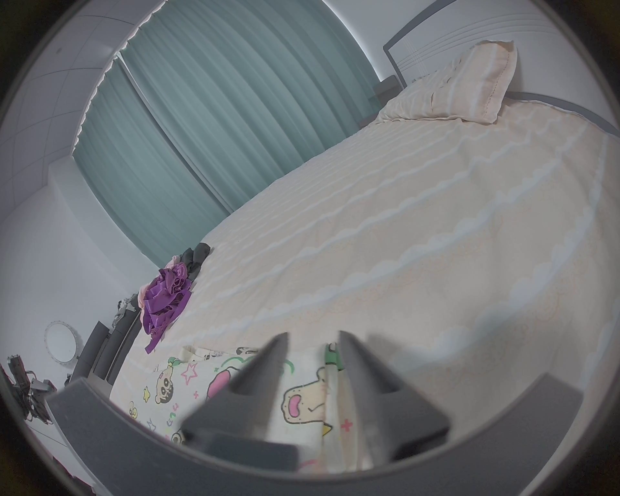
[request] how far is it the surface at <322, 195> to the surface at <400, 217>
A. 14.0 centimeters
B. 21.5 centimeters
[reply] B
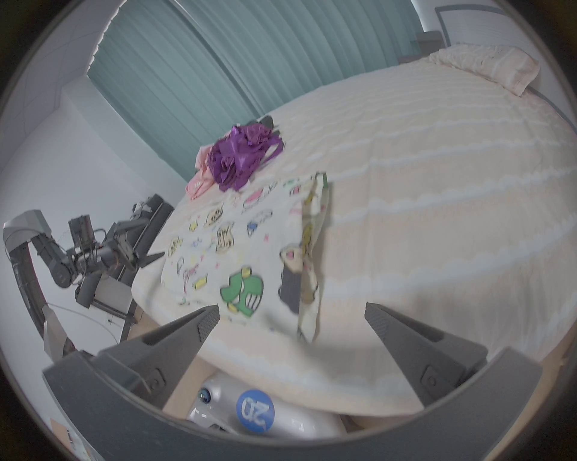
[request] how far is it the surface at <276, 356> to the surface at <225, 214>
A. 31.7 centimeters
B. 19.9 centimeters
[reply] B
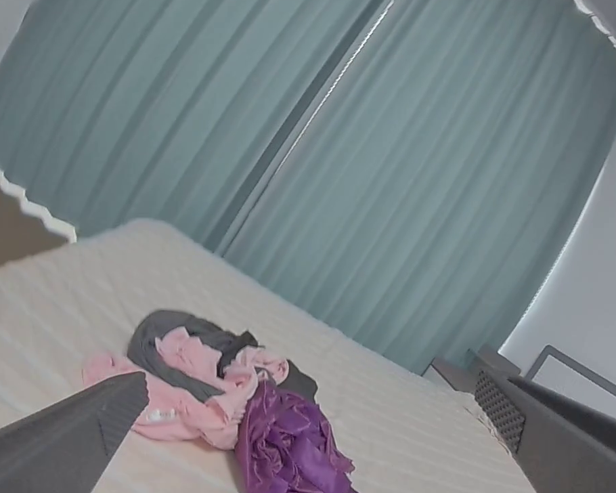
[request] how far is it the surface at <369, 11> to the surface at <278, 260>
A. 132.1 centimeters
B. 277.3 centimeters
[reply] A
